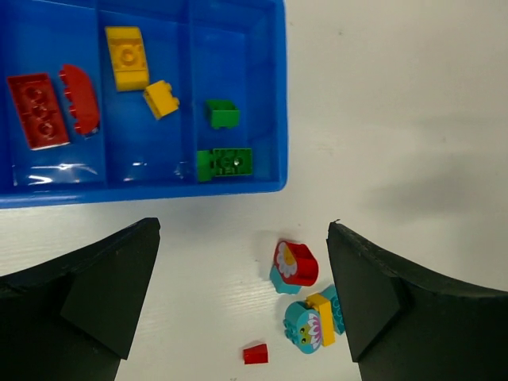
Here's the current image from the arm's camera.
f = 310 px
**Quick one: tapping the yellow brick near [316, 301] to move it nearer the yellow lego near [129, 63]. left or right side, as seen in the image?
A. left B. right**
B

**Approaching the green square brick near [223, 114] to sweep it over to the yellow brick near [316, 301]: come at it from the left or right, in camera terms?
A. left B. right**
A

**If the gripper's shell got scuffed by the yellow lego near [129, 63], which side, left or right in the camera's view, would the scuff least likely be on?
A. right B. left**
A

